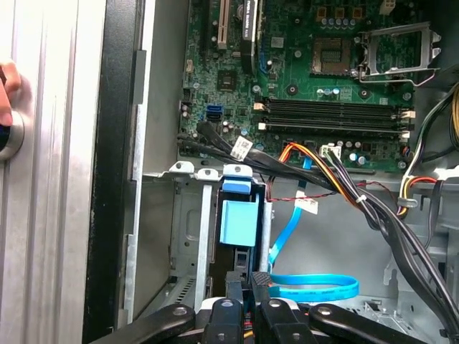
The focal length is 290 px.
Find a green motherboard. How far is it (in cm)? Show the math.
Position in the image: (308, 48)
Endpoints: (184, 71), (412, 88)
Apparent size = √((412 − 184)² + (88 − 71)²) = 229 px
Actual size ≈ 24.2 cm
Depth = focal length × actual size / apparent size = 290 × 24.2 / 229 = 30.6 cm
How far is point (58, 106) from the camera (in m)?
0.354
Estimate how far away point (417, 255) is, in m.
0.216
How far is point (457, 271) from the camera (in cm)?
26.8
